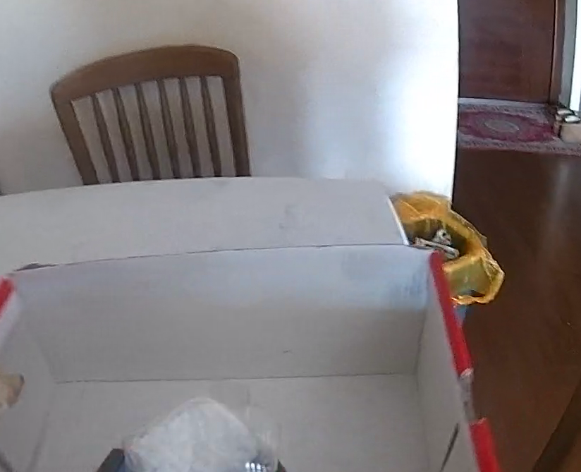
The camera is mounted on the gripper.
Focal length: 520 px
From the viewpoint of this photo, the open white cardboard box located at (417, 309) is 32.8 centimetres away.
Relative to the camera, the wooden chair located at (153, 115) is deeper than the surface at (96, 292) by 92.4 centimetres.
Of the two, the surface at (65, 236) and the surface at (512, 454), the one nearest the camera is the surface at (65, 236).
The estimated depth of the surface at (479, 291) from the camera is 127.7 centimetres.
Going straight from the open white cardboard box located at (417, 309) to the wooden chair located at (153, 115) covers 106.8 centimetres.
